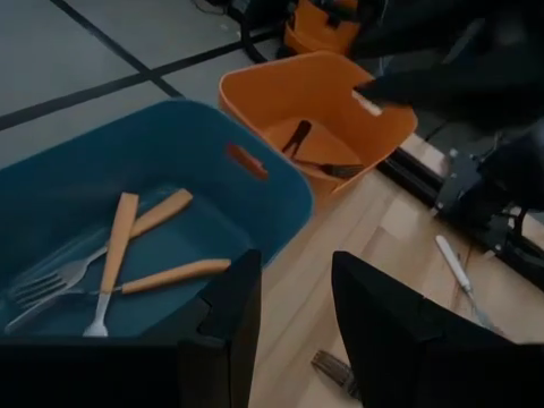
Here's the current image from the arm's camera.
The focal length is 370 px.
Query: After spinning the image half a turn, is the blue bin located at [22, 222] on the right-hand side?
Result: Yes
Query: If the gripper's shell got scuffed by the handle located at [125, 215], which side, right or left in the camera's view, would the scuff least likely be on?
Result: Right
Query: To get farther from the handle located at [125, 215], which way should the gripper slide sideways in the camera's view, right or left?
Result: Right
